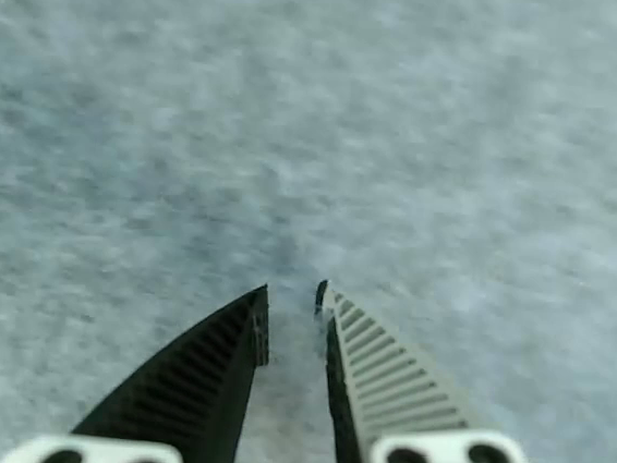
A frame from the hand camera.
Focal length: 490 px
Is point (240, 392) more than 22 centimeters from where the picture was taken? No
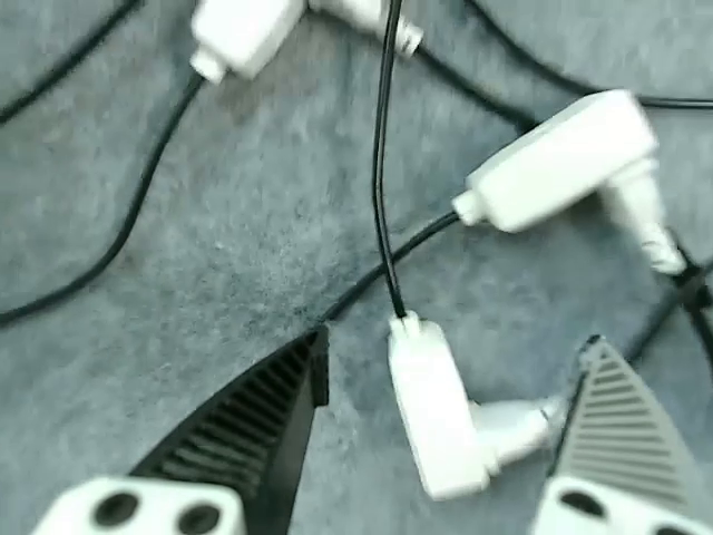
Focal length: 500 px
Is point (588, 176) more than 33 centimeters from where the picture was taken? No
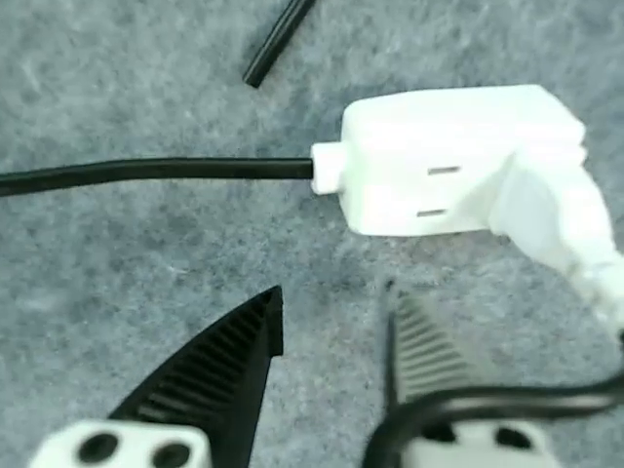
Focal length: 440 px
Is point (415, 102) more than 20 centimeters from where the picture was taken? No
